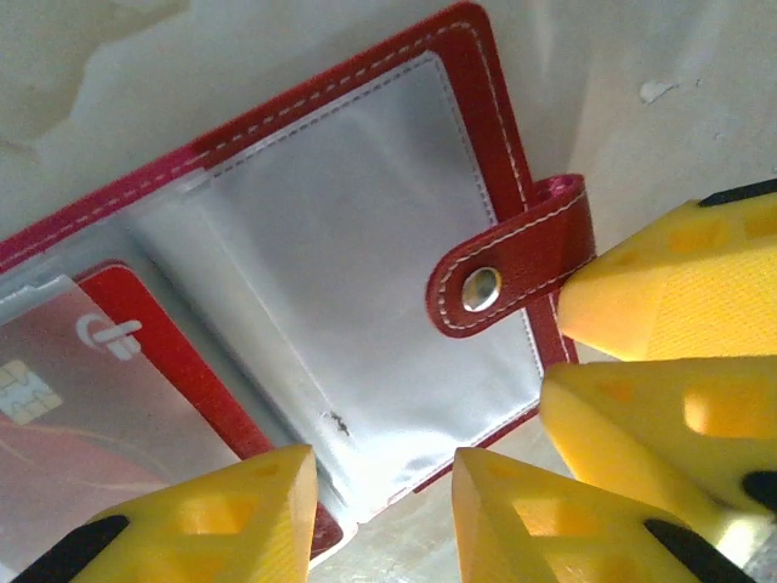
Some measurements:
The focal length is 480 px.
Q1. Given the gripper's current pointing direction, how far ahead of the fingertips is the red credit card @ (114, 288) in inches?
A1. 0.4 inches

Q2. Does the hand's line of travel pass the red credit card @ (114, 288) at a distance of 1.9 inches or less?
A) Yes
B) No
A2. B

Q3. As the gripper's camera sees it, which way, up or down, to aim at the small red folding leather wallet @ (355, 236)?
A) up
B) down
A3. A

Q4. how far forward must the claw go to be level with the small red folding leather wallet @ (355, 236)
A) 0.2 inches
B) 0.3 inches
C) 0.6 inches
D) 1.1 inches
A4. D

